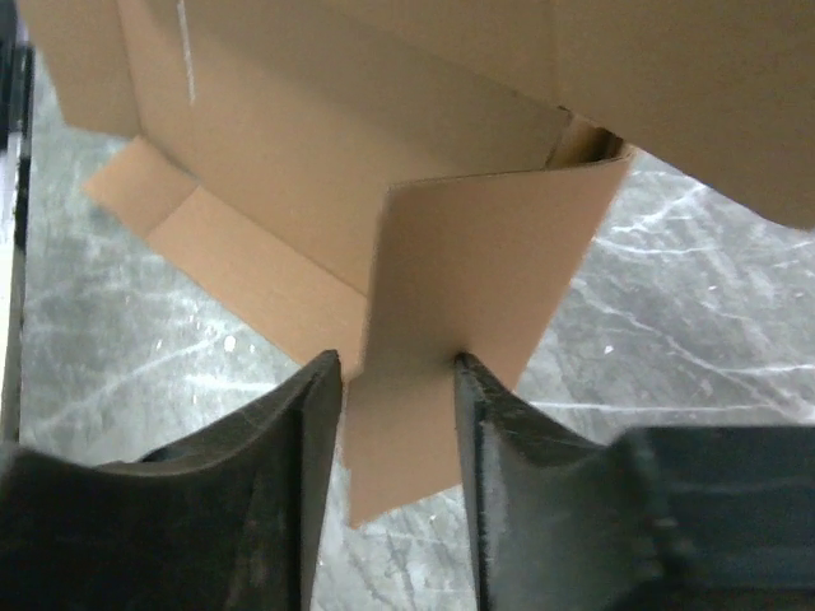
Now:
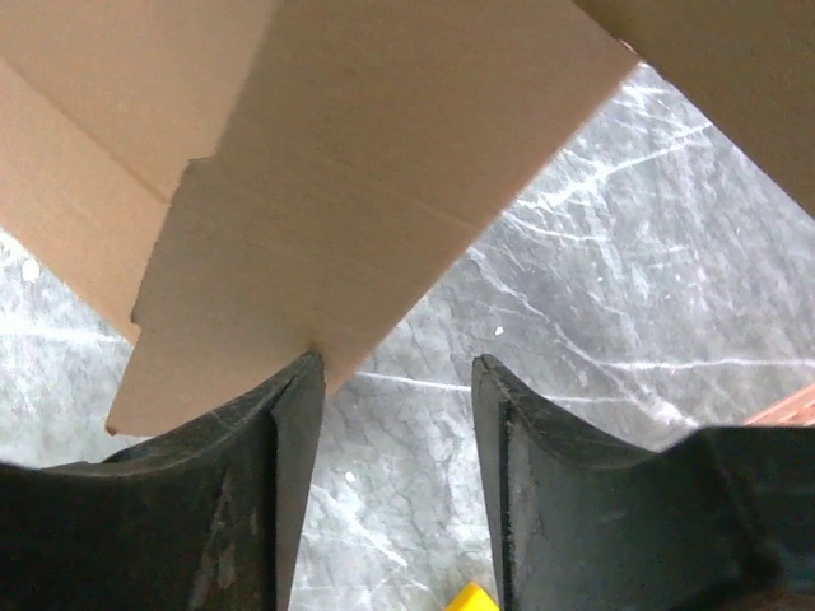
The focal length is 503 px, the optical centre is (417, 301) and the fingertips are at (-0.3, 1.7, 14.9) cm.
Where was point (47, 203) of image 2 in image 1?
[257, 290]
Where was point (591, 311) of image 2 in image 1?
[707, 320]
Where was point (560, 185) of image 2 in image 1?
[656, 205]
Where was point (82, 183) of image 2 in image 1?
[277, 273]
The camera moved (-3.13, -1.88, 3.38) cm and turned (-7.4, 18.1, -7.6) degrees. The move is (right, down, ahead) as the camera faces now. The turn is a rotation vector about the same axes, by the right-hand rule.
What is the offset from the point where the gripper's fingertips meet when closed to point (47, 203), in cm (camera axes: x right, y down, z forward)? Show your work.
Match in image 1: (257, 290)
Lens distortion: small
Without the rotation = (257, 290) rotated by (7.4, -18.1, 7.6) degrees = (59, 179)
Parallax in y = 179 − 203 = -24 px
Pixels from centre = 179 − 301 = -122 px
Depth = (focal length × move down − pixels from centre × move ahead) ÷ parallax = (503 × (-1.88) − (-122) × 3.38) ÷ (-24) = (-945.64 − (-412.36)) ÷ (-24) = -533.28 ÷ (-24) = 22.2 cm
Right of the camera ≈ -16.6 cm
Down from the camera ≈ -4.4 cm
Offset = (right, down, depth) − fingertips = (-16.6, -4.4, 22.2) − (-0.3, 1.7, 14.9) = (-16.3, -6.1, 7.3) cm
Would the fingertips close on that exact spot? no
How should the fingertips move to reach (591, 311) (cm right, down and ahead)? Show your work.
Match in image 1: (707, 320)
Lens distortion: small
Without the rotation = (707, 320) rotated by (7.4, -18.1, 7.6) degrees = (523, 280)
Parallax in x = 523 − 591 = -68 px
Pixels from centre = 523 − 417 = 106 px
Depth = (focal length × move right − pixels from centre × move ahead) ÷ parallax = (503 × (-3.13) − 106 × 3.38) ÷ (-68) = (-1574.39 − 358.28) ÷ (-68) = -1932.67 ÷ (-68) = 28.4 cm
Right of the camera = (x − centre x) × depth ÷ focal length = (591 − 417) × 28.4 ÷ 503 = 9.8 cm
Down from the camera = (y − centre y) × depth ÷ focal length = (311 − 301) × 28.4 ÷ 503 = 0.6 cm
Offset = (right, down, depth) − fingertips = (9.8, 0.6, 28.4) − (-0.3, 1.7, 14.9) = (10.1, -1.1, 13.5) cm
Would the fingertips close on that exact spot? no
